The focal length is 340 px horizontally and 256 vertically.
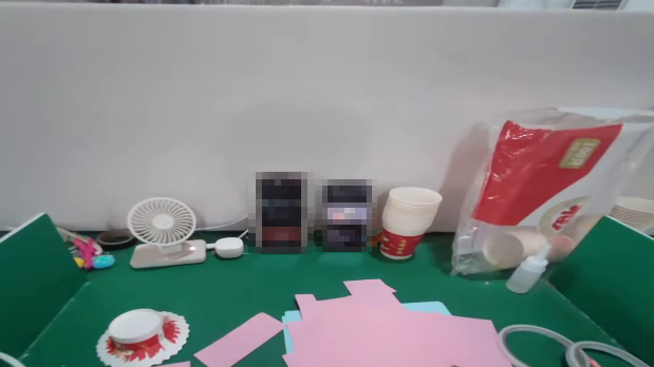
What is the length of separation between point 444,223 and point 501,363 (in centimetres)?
34.5

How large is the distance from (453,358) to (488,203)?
0.837 ft

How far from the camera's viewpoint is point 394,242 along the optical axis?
0.531 meters

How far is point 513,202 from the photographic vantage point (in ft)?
1.475

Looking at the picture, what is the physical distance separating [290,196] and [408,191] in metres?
0.189

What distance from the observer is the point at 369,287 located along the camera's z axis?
1.518 feet

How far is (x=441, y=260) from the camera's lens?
0.556 m

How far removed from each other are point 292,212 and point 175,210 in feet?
0.613

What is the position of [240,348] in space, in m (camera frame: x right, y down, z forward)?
(-0.096, 0.239, 0.328)

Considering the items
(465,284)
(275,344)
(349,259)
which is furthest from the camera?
(349,259)

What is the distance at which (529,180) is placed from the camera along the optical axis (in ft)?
1.441

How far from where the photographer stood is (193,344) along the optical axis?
0.331 metres

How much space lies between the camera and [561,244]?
547 millimetres

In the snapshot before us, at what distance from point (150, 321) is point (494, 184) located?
1.512ft

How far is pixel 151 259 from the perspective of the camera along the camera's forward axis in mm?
488

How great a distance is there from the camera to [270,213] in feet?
1.903

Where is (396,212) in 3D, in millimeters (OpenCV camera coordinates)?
(100, 56, 505)

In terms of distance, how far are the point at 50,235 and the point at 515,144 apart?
0.571 metres

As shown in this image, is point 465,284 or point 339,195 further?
point 339,195

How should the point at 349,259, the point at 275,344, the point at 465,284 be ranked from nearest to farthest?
the point at 275,344, the point at 465,284, the point at 349,259

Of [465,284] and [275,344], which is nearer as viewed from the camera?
[275,344]

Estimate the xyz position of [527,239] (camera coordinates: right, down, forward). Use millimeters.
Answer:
(290, 110, 510)
